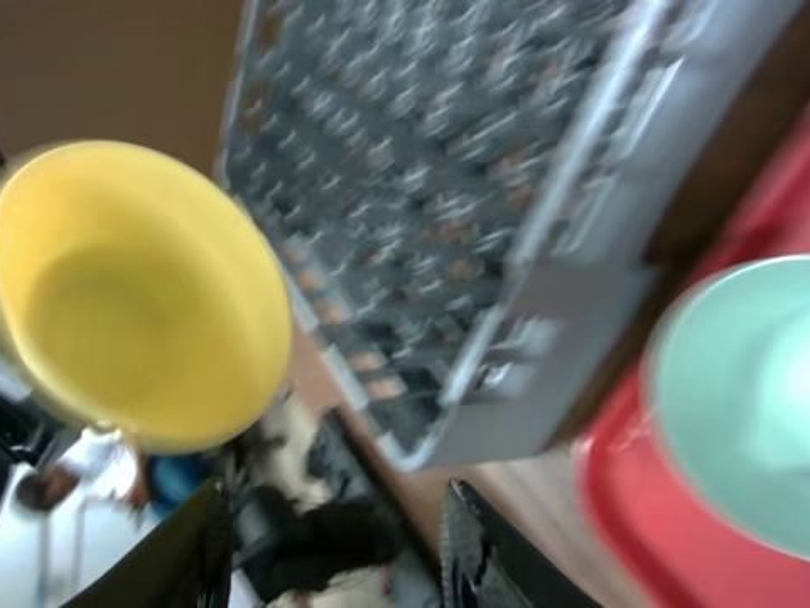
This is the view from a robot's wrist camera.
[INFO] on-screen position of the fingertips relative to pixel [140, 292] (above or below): Below
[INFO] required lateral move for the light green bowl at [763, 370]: Right
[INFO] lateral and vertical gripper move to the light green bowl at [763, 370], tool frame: Right: 20.4 cm and down: 6.6 cm
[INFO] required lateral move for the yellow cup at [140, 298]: Left
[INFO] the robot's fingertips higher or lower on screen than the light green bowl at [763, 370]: Lower
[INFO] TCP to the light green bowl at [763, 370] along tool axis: 15.3 cm
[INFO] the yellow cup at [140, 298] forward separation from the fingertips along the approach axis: 8.4 cm
